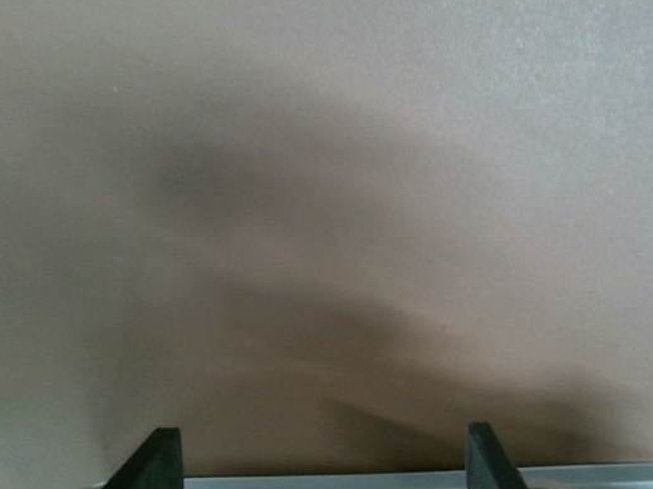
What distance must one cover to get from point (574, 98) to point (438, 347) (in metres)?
0.105

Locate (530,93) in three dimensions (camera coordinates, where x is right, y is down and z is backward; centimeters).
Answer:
(7.0, -5.2, -16.2)

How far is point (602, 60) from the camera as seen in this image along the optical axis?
156 mm

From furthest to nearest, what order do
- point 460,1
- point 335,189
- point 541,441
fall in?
point 541,441, point 335,189, point 460,1

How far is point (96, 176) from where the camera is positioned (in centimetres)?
19.2

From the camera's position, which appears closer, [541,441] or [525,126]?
[525,126]

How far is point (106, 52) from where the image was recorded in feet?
0.583

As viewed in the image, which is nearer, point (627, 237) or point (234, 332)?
point (627, 237)

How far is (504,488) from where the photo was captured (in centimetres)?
11.1

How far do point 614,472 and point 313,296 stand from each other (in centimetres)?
14.7

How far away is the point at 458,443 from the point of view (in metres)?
0.207

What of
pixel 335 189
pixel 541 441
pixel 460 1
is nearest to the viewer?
pixel 460 1

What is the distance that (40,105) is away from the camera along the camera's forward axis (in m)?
0.187

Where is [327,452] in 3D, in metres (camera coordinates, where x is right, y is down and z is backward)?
(0.000, 0.094, -0.217)

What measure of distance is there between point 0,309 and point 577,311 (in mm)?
240

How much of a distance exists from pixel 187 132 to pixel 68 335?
0.350 ft

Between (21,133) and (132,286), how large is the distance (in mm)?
71

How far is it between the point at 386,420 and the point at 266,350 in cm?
6.0

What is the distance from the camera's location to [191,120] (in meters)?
0.181

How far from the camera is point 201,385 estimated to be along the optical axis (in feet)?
0.706

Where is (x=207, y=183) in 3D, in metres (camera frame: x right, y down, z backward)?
(-0.044, -0.023, -0.187)

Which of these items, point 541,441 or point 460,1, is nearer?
point 460,1

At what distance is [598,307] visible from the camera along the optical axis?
7.11 inches
